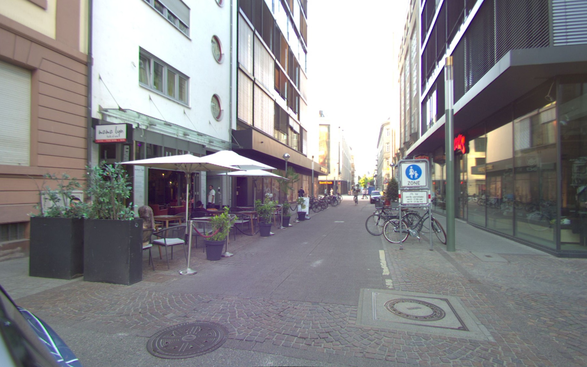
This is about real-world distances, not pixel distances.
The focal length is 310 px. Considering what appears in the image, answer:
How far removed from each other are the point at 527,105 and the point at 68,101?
12.8m

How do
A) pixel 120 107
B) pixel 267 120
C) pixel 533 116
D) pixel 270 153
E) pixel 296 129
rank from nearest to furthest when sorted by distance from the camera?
pixel 120 107
pixel 533 116
pixel 270 153
pixel 267 120
pixel 296 129

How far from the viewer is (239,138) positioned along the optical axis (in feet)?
54.0

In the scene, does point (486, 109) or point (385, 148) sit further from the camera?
point (385, 148)

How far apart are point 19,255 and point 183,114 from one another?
7364 mm

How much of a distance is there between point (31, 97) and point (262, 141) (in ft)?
38.8

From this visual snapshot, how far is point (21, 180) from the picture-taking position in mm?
6525

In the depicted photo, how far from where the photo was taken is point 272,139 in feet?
77.8

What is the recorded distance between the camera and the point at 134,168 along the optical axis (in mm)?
9821

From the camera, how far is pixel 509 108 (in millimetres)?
9296

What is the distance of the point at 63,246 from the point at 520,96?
10808 mm

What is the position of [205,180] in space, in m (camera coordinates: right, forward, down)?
(-3.83, 13.98, -0.09)

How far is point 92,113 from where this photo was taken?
26.9 ft

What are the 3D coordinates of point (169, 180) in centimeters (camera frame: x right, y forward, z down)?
(-548, 1399, -8)

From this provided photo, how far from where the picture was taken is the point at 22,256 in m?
6.51

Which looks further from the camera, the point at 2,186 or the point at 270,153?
the point at 270,153

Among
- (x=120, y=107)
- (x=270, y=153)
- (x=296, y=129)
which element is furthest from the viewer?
(x=296, y=129)

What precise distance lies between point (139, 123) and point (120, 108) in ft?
5.32

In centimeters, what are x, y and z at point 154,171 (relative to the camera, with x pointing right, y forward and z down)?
(-767, 1737, -59)

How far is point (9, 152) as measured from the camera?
21.4 ft

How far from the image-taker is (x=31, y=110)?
692 centimetres

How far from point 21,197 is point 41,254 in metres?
1.29
